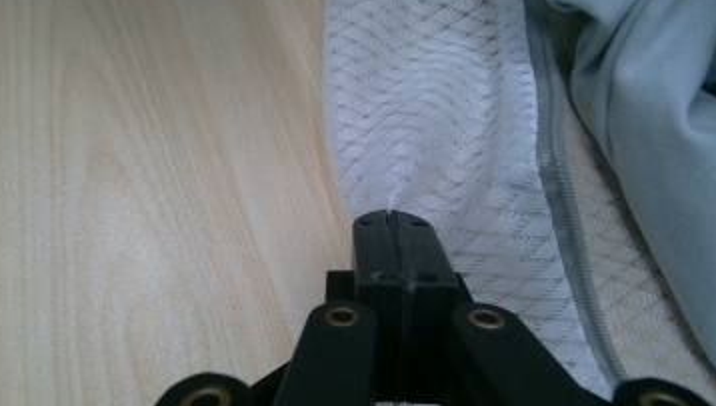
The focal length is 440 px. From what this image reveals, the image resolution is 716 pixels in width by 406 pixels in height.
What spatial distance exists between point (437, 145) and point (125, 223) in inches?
3.62

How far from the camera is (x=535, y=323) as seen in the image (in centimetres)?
10.0

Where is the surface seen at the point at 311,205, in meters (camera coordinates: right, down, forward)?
(-0.014, 0.001, 0.128)

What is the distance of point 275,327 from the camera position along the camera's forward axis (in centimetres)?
11.3

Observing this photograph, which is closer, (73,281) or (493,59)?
(73,281)

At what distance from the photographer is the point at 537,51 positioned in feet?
0.459

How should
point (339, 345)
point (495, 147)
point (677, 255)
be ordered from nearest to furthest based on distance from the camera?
point (339, 345), point (677, 255), point (495, 147)

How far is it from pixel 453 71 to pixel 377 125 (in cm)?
3.4

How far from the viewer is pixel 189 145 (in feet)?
0.443

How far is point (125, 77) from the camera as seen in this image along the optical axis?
0.476 feet

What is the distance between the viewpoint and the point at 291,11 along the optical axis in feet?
0.525

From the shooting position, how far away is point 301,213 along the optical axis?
0.127 m

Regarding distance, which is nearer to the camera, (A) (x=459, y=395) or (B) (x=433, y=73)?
(A) (x=459, y=395)

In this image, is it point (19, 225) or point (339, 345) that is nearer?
point (339, 345)

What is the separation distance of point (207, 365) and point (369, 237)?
56 mm

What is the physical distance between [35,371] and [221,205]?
2.47 inches

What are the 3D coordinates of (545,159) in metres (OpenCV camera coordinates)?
(0.049, -0.012, 0.117)

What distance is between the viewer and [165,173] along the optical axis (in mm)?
130

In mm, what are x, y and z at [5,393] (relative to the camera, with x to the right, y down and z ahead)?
(-88, 47, 104)

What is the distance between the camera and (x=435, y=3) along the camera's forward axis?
14.7 cm

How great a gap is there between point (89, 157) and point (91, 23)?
0.057 meters

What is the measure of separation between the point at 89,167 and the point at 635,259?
154 millimetres

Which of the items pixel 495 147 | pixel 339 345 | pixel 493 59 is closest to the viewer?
pixel 339 345
